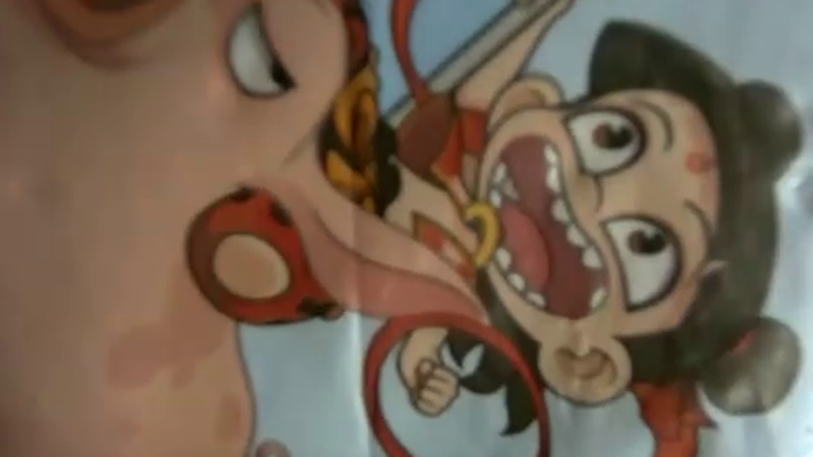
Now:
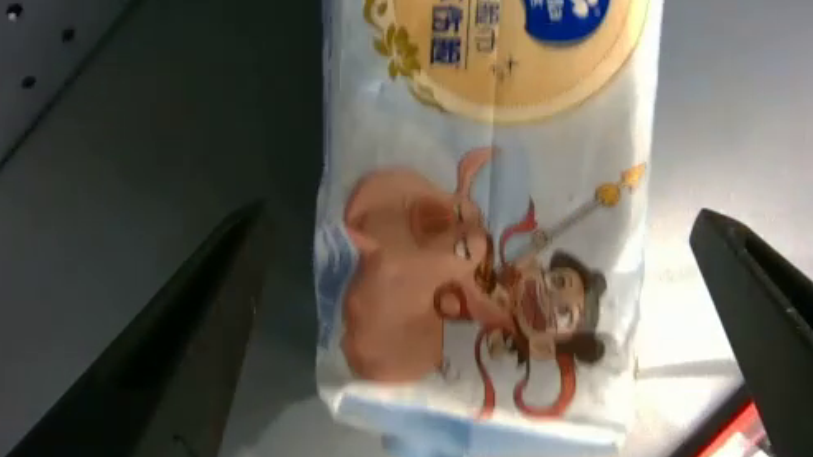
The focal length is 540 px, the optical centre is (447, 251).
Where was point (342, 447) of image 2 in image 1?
out of view
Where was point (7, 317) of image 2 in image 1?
out of view
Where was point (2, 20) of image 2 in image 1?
out of view
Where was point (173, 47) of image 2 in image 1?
out of view
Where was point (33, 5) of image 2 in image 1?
out of view
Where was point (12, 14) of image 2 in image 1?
out of view
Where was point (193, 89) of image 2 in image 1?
out of view
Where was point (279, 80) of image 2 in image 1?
out of view
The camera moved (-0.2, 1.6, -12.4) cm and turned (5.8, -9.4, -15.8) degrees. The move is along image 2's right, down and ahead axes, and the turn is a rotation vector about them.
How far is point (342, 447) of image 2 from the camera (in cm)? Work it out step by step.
Same point in image 1: out of view, so can't triangulate
Estimated depth ~ 22.4 cm
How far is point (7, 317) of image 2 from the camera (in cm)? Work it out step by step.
Same point in image 1: out of view, so can't triangulate
Estimated depth ~ 23.5 cm
